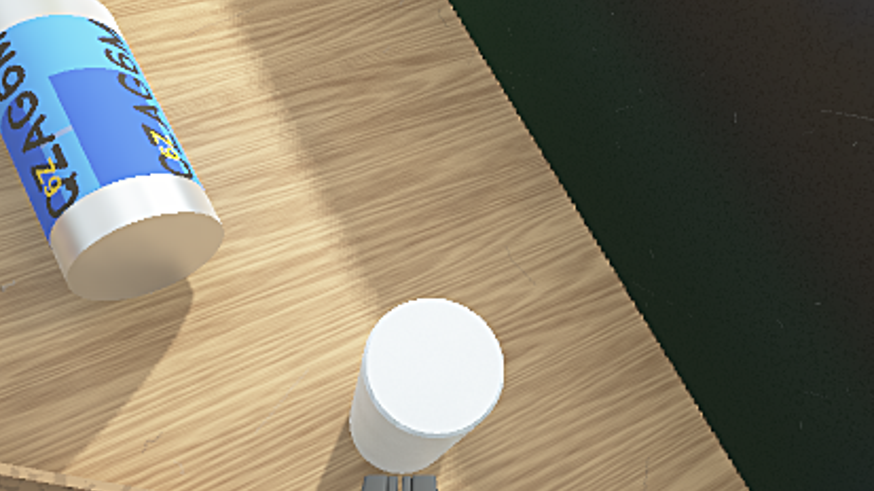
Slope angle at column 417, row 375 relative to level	0 deg
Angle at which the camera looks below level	62 deg
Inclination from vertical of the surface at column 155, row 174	59 deg
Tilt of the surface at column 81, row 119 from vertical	89 deg
